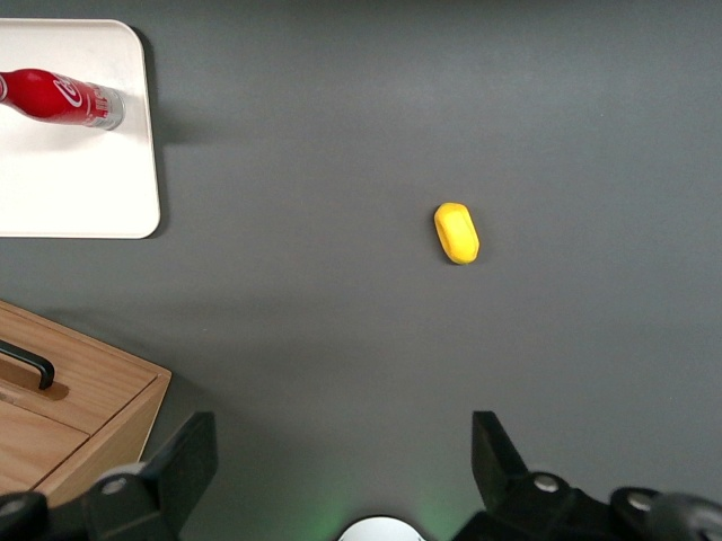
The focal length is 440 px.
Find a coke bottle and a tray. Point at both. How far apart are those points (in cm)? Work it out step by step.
Coke bottle: at (46, 96), depth ≈ 43.2 cm
Tray: at (73, 180), depth ≈ 57.2 cm
Offset across the image ≈ 8.8 cm
Depth offset = 57.2 − 43.2 = 14.0 cm
Straight-line distance = √(offset across the image² + depth offset²) = √(8.8² + 14.0²) = 16.5 cm
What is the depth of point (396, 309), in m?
0.613
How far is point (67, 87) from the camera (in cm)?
45.5
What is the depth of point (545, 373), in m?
0.635
